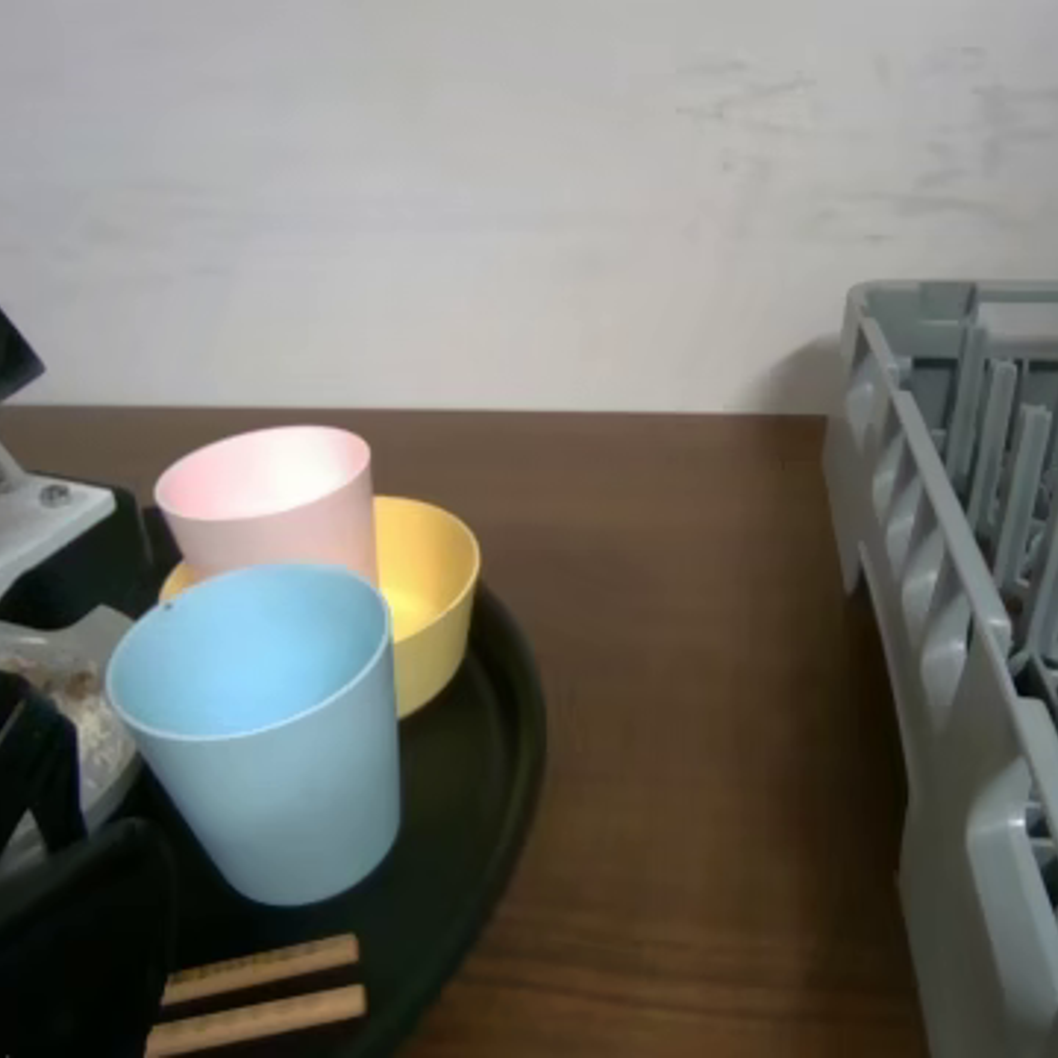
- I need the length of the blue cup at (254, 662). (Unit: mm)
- About 100 mm
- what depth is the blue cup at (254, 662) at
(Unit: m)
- About 0.303 m
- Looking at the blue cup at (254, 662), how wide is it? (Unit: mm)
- About 65 mm
